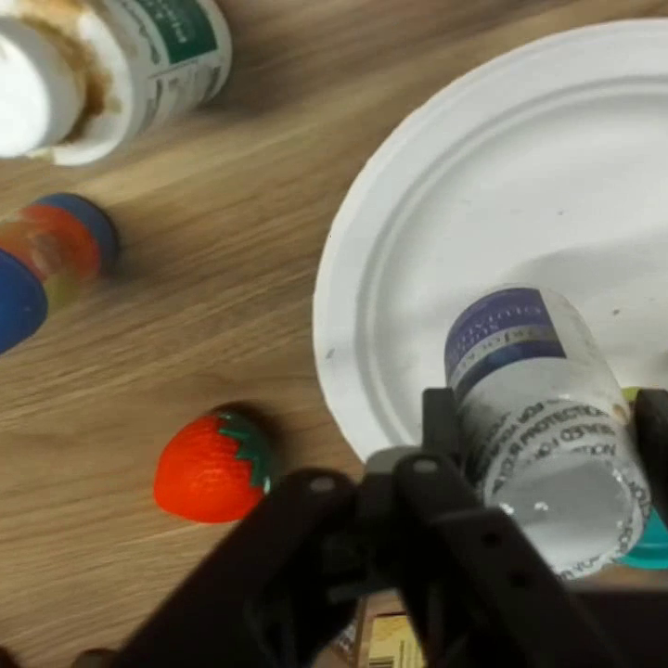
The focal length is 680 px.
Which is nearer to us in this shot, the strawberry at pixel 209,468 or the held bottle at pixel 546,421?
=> the held bottle
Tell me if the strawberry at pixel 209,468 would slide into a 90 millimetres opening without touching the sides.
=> yes
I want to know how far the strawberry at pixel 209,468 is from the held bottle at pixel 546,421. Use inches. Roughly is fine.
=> 6 inches
